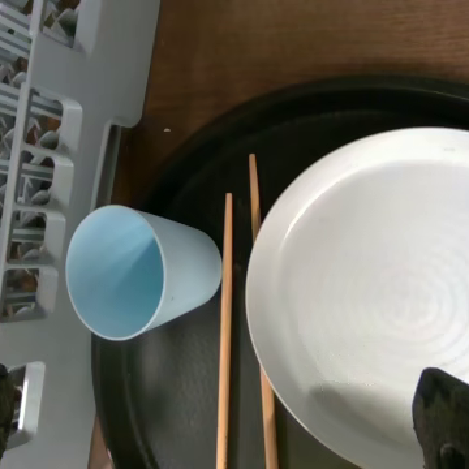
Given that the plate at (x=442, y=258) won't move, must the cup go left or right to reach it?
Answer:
right
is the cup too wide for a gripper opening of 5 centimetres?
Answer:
yes
